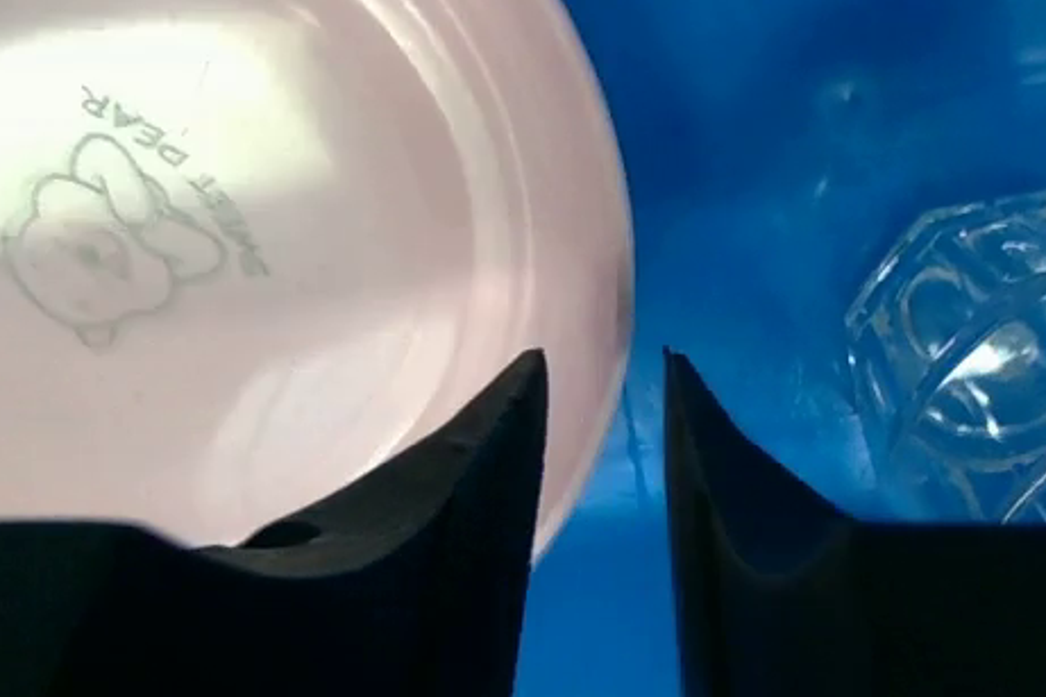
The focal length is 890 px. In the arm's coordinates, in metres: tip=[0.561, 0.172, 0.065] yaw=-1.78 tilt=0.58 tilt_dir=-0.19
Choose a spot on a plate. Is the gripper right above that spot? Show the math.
Plate: pixel (257, 166)
Going straight down, the gripper lands at: (610, 314)
Offset right in the picture ~ -0.065 m
Offset up in the picture ~ 0.030 m
Picture right, in the arm's axes = (cos(yaw), sin(yaw)) = (cos(-1.78), sin(-1.78)) = (-0.208, -0.978)
Picture up, in the arm's axes = (-sin(yaw), cos(yaw)) = (0.978, -0.208)
Move = offset right * picture right + offset up * picture up = -0.065 * (-0.208, -0.978) + 0.030 * (0.978, -0.208) = (0.043, 0.057) m
Goal = tip + move = (0.561, 0.172) + (0.043, 0.057) = (0.604, 0.229) m
Length of the move = sqrt(0.043**2 + 0.057**2) = 0.071 m
Lined up (within 0.02 m)? 0.071 >= 0.02, so no
